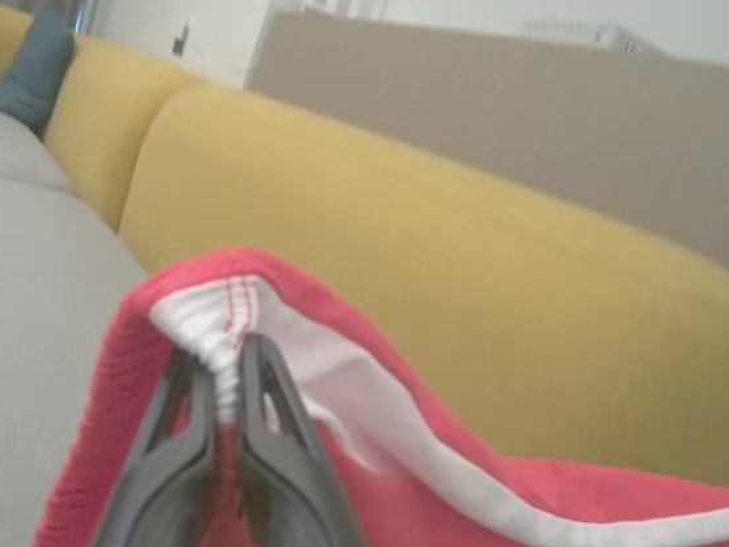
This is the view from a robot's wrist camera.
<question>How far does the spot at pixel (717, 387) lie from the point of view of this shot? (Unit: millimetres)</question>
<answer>582 mm</answer>
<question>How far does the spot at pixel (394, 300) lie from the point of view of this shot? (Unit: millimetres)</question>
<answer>700 mm</answer>
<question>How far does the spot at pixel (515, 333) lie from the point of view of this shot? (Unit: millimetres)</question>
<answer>593 mm</answer>
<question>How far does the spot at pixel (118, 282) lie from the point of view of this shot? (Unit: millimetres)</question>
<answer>905 mm</answer>
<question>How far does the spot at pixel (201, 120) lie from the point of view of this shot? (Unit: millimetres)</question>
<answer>1170 mm</answer>
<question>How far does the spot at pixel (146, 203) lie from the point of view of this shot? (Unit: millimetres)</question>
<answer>1262 mm</answer>
